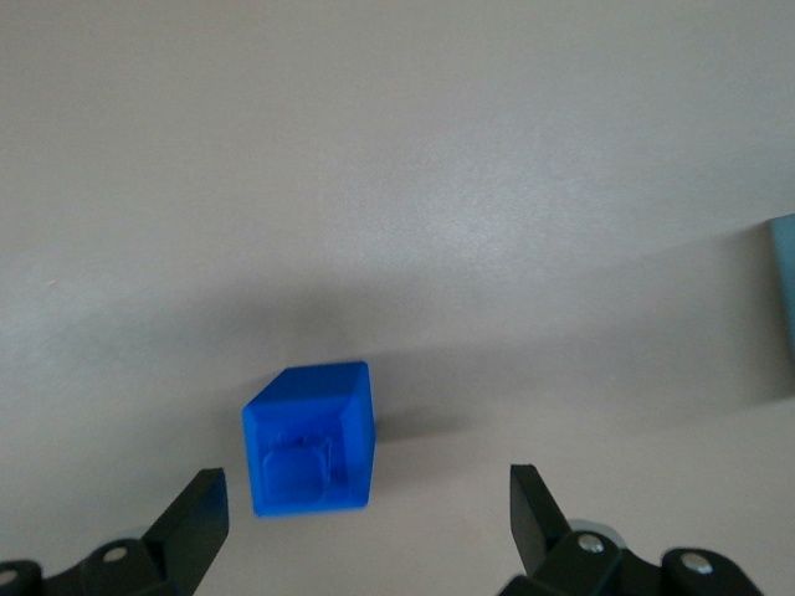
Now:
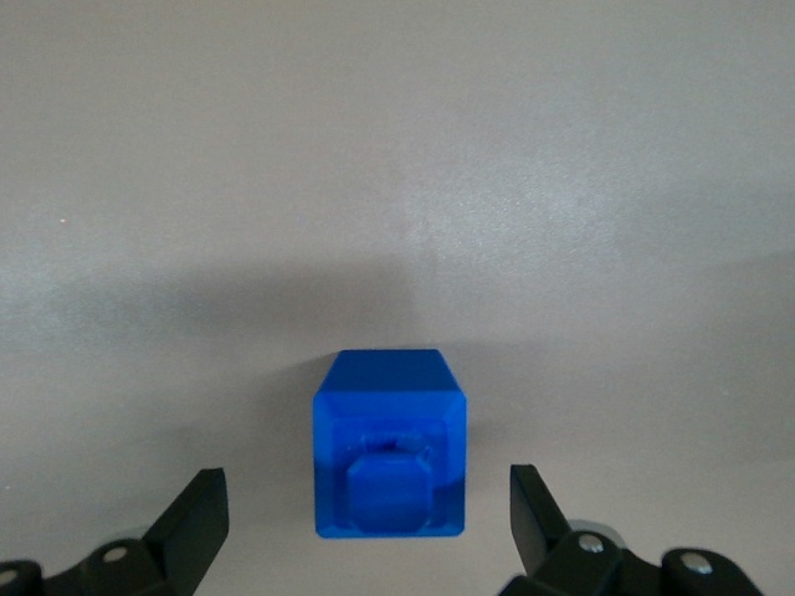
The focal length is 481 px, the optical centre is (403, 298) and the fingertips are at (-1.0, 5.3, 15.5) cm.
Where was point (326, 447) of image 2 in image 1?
[253, 447]
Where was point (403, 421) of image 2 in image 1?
[311, 421]
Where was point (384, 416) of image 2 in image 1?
[296, 419]
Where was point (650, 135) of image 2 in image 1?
[525, 168]
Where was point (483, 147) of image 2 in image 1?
[386, 191]
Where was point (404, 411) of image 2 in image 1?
[312, 414]
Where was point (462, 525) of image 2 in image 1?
[366, 500]
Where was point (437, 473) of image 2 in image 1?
[337, 460]
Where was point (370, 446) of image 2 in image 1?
[284, 443]
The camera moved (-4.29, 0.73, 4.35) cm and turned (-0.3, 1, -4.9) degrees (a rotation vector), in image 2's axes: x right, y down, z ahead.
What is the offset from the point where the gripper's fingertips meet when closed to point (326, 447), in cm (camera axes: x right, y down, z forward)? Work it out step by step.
Match in image 1: (253, 447)
Lens distortion: small
Corrected for the turn = (253, 447) rotated by (0.3, -1, 4.9) degrees = (232, 431)
Parallax in x = 232 − 326 = -94 px
Pixels from centre = 232 − 403 = -171 px
Depth = (focal length × move right − pixels from centre × move ahead) ÷ parallax = (481 × (-4.29) − (-171) × 4.35) ÷ (-94) = (-2063.49 − (-743.85)) ÷ (-94) = -1319.64 ÷ (-94) = 14.0 cm
Right of the camera = (x − centre x) × depth ÷ focal length = (326 − 403) × 14.0 ÷ 481 = -2.2 cm
Down from the camera = (y − centre y) × depth ÷ focal length = (447 − 298) × 14.0 ÷ 481 = 4.3 cm
From the fingertips = (right, down, depth) − fingertips = (-2.2, 4.3, 14.0) − (-1.0, 5.3, 15.5) = (-1.2, -1.0, -1.5) cm
Would the fingertips close on that exact spot? maybe
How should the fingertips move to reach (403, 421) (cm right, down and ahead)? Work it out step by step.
Match in image 1: (311, 421)
Lens distortion: small
Corrected for the turn = (311, 421) rotated by (0.3, -1, 4.9) degrees = (292, 410)
Parallax in x = 292 − 403 = -111 px
Pixels from centre = 292 − 403 = -111 px
Depth = (focal length × move right − pixels from centre × move ahead) ÷ parallax = (481 × (-4.29) − (-111) × 4.35) ÷ (-111) = (-2063.49 − (-482.85)) ÷ (-111) = -1580.64 ÷ (-111) = 14.2 cm
Right of the camera = (x − centre x) × depth ÷ focal length = (403 − 403) × 14.2 ÷ 481 = 0.0 cm
Down from the camera = (y − centre y) × depth ÷ focal length = (421 − 298) × 14.2 ÷ 481 = 3.6 cm
From the fingertips = (right, down, depth) − fingertips = (0.0, 3.6, 14.2) − (-1.0, 5.3, 15.5) = (1.0, -1.7, -1.3) cm
Would the fingertips close on that exact spot? no
